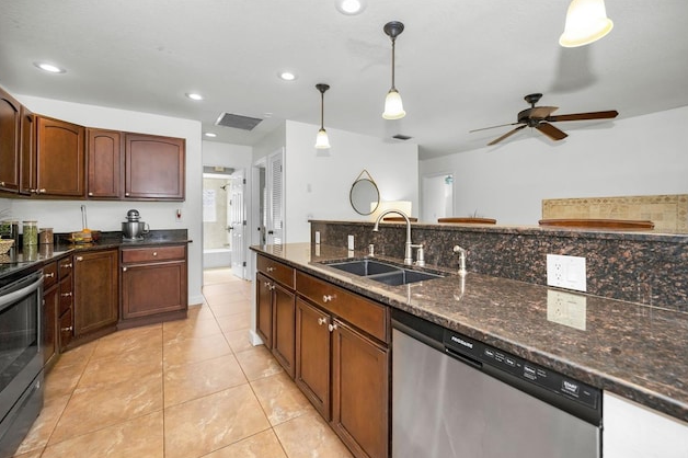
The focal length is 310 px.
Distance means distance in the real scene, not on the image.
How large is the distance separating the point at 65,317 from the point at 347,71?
317 centimetres

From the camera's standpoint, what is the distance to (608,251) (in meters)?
1.12

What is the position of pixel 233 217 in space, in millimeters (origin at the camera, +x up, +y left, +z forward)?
(228, 2208, 6212)

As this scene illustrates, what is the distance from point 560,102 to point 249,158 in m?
4.55

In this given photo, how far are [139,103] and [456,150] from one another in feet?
17.1

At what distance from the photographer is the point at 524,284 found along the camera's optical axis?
4.36 feet

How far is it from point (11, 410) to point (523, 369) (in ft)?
7.33

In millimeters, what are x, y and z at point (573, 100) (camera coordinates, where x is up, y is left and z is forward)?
(1436, -2564, 3478)

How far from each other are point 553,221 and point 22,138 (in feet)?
14.2

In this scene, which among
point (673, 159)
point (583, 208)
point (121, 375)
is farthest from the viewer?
point (583, 208)

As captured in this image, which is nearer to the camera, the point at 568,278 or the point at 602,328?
the point at 602,328

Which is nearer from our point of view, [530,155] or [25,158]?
[25,158]

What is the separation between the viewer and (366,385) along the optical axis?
132 cm

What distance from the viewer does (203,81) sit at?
2.89 m

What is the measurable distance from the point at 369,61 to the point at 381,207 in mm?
2558

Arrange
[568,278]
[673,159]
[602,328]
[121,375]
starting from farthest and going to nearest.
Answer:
[673,159], [121,375], [568,278], [602,328]

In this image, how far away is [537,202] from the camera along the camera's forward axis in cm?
508

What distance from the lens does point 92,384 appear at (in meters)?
2.16

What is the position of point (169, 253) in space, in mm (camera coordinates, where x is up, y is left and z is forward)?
(-267, 1886, 3338)

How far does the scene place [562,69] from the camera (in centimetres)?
274

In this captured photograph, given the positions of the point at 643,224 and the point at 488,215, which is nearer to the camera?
the point at 643,224

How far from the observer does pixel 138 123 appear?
3.69m

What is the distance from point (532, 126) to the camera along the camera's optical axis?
334cm
